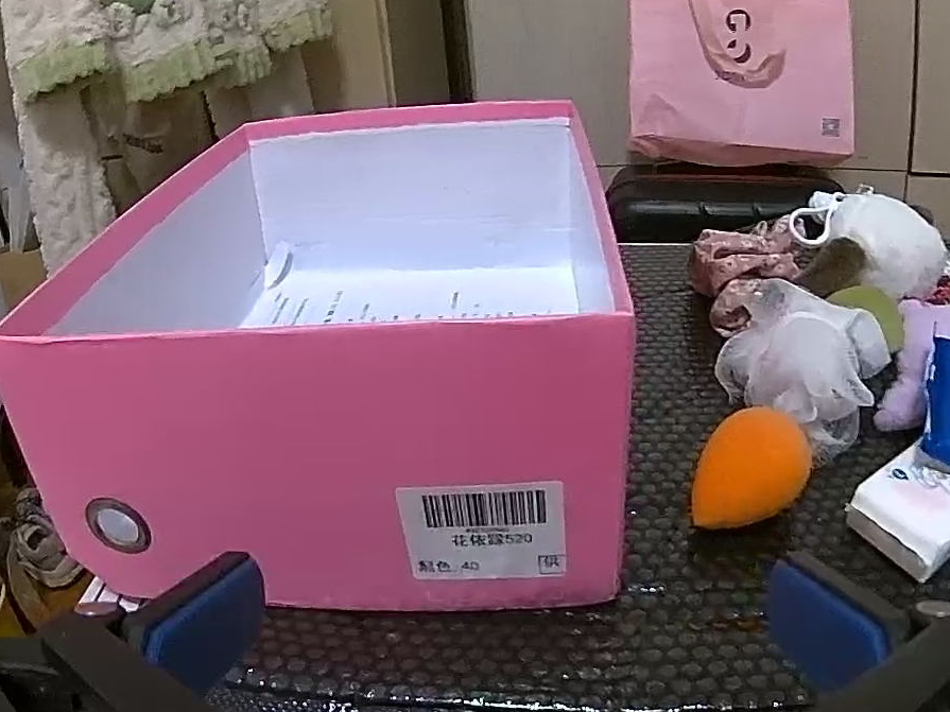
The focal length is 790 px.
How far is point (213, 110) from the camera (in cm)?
119.7
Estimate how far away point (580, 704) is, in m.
0.224
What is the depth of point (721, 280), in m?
0.405
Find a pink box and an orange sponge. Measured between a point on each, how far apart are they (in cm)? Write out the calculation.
Pink box: at (347, 354), depth: about 20.7 cm
Orange sponge: at (754, 464), depth: about 27.6 cm
Offset in the image plane: about 13.7 cm
Depth offset = 27.6 - 20.7 = 6.9 cm
Total distance = sqrt(offset in the image plane^2 + depth offset^2) = sqrt(13.7^2 + 6.9^2) = 15.3 cm
